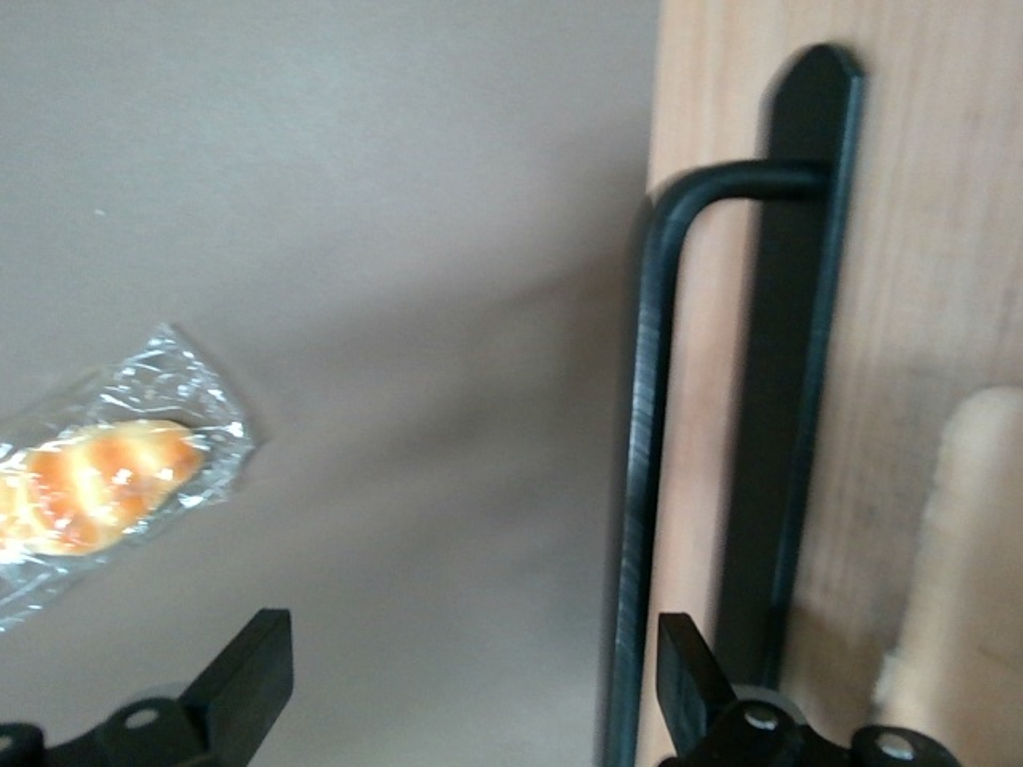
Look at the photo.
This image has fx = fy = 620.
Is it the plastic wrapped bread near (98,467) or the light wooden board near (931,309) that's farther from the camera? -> plastic wrapped bread
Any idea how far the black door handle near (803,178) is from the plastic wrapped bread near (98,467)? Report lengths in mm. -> 344
